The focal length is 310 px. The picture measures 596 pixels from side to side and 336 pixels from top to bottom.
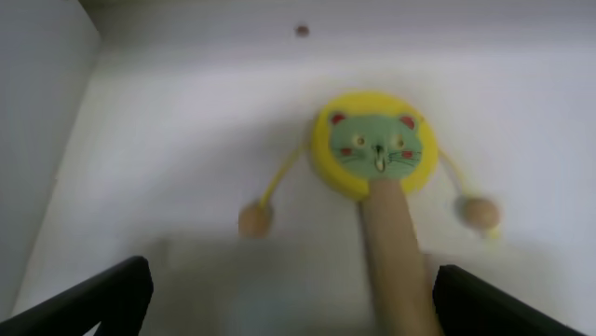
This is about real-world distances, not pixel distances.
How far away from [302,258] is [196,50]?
0.123m

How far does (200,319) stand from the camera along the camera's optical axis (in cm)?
10.5

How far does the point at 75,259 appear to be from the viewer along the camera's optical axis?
0.115m

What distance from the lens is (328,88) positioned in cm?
15.0

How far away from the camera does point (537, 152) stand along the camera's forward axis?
13.2 cm

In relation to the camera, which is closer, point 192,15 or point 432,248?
point 432,248

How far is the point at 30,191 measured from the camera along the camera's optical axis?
0.120 meters

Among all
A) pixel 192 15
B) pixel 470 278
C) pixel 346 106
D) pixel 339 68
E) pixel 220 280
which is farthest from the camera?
pixel 192 15

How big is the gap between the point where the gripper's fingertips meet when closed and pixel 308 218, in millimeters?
24

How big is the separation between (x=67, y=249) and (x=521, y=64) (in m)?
0.225

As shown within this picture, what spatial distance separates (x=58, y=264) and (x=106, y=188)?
3.3 cm

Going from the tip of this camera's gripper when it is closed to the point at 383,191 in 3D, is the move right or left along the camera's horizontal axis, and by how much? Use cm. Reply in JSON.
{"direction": "right", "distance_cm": 3.3}

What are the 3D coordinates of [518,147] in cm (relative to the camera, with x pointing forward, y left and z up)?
(13.3, -9.7, 1.1)

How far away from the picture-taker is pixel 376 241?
111 mm

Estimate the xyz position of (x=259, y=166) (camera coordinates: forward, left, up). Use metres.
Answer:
(0.132, 0.016, 0.002)

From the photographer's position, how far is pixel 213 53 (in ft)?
0.534

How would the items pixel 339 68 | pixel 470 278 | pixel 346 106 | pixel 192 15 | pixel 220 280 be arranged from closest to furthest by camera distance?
pixel 470 278 < pixel 220 280 < pixel 346 106 < pixel 339 68 < pixel 192 15

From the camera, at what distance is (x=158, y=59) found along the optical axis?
0.162 meters

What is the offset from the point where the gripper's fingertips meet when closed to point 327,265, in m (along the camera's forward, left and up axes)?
(0.013, -0.011, -0.004)

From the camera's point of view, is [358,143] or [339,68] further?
[339,68]

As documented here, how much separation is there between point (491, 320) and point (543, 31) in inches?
6.69

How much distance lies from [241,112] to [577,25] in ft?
0.618

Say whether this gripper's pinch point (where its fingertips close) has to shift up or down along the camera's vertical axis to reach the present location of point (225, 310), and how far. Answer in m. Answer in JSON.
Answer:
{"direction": "down", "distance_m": 0.018}

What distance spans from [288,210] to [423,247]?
0.173ft

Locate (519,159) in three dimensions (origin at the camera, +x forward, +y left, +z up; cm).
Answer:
(13.0, -9.6, 0.5)

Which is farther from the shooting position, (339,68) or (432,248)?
(339,68)

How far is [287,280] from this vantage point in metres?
0.110
